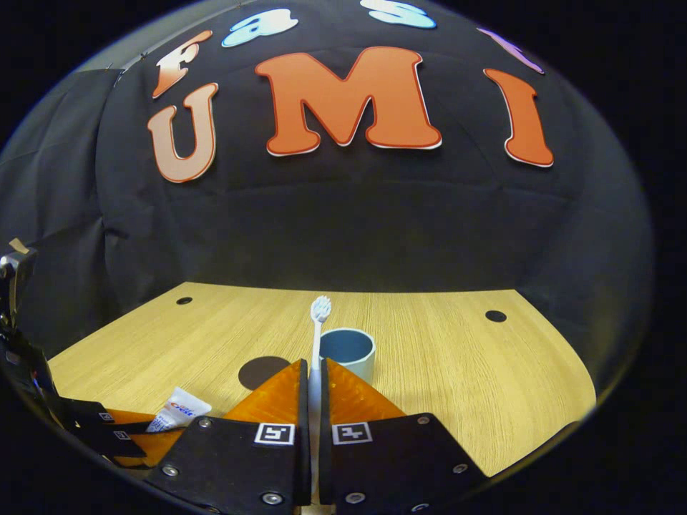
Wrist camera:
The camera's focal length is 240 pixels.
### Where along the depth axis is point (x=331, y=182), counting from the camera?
43 cm or so.

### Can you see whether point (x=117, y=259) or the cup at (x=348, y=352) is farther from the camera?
Point (x=117, y=259), I'd say.

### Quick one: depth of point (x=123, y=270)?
The camera is 44 cm from point (x=123, y=270).

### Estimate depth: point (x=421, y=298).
Somewhere near 51 cm.

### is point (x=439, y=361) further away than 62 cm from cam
Nope.

